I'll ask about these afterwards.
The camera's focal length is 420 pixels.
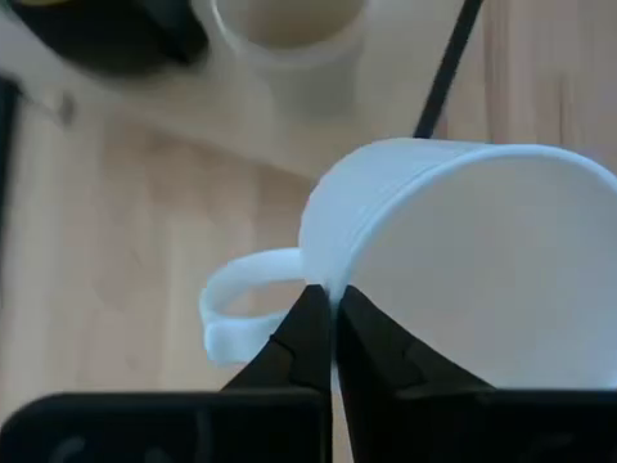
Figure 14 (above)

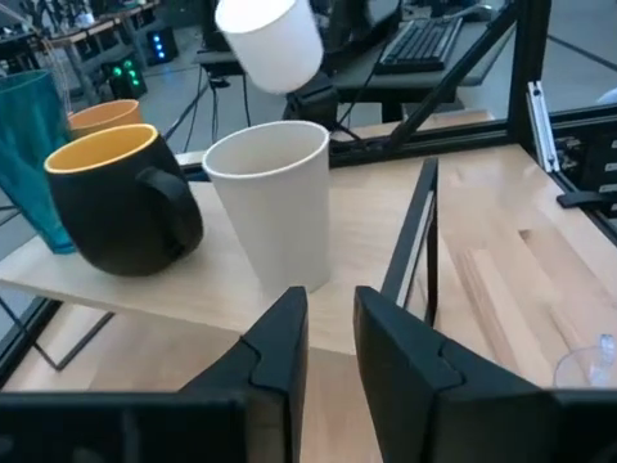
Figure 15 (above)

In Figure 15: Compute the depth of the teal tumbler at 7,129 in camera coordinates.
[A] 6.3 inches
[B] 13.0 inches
B
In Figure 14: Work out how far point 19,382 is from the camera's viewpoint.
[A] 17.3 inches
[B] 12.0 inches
A
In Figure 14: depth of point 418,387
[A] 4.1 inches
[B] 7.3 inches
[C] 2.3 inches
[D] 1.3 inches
C
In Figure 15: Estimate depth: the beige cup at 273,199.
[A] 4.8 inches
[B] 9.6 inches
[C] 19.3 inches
B
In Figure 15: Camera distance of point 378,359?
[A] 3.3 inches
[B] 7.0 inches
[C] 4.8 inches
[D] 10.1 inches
A
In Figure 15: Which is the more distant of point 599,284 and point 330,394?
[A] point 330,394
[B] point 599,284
B
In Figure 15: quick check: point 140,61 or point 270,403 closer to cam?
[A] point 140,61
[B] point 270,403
B
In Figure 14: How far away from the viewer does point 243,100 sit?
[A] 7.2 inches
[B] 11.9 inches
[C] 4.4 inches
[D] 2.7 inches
B
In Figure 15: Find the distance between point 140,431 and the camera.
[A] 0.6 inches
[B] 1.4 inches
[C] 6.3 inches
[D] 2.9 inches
B
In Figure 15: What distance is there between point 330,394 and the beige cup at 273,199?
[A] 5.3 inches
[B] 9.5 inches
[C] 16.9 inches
B
